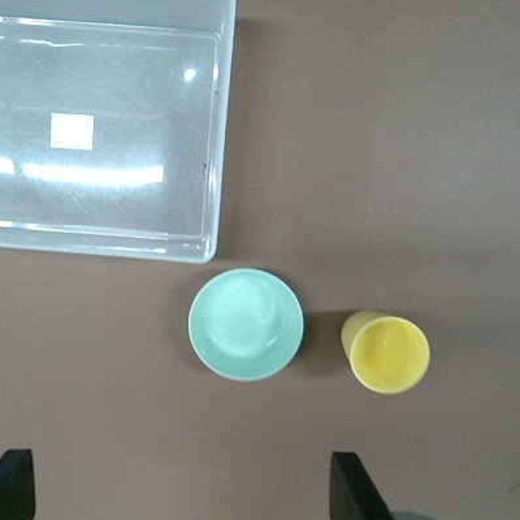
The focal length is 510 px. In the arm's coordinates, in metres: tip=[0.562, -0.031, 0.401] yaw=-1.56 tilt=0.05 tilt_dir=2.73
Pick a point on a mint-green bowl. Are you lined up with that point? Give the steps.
Mint-green bowl: at (243, 323)
Spot straight below the gripper: (211, 299)
Offset right in the picture ~ 0.036 m
Offset up in the picture ~ -0.027 m
Picture right, in the arm's axes = (cos(yaw), sin(yaw)) = (cos(-1.56), sin(-1.56)) = (0.011, -1.000)
Picture up, in the arm's axes = (-sin(yaw), cos(yaw)) = (1.000, 0.011)
Move = offset right * picture right + offset up * picture up = 0.036 * (0.011, -1.000) + (-0.027) * (1.000, 0.011) = (-0.027, -0.036) m
Target = tip + move = (0.562, -0.031) + (-0.027, -0.036) = (0.535, -0.067) m
Length of the move = sqrt((-0.027)**2 + (-0.036)**2) = 0.045 m
Lined up (within 0.02 m)? 0.045 >= 0.02, so no
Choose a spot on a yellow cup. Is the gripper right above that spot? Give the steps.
Yellow cup: at (389, 352)
Spot straight below the gripper: (211, 299)
Offset right in the picture ~ 0.191 m
Offset up in the picture ~ -0.058 m
Picture right, in the arm's axes = (cos(yaw), sin(yaw)) = (cos(-1.56), sin(-1.56)) = (0.011, -1.000)
Picture up, in the arm's axes = (-sin(yaw), cos(yaw)) = (1.000, 0.011)
Move = offset right * picture right + offset up * picture up = 0.191 * (0.011, -1.000) + (-0.058) * (1.000, 0.011) = (-0.056, -0.192) m
Target = tip + move = (0.562, -0.031) + (-0.056, -0.192) = (0.506, -0.223) m
Length of the move = sqrt((-0.056)**2 + (-0.192)**2) = 0.200 m
Lined up (within 0.02 m)? 0.200 >= 0.02, so no
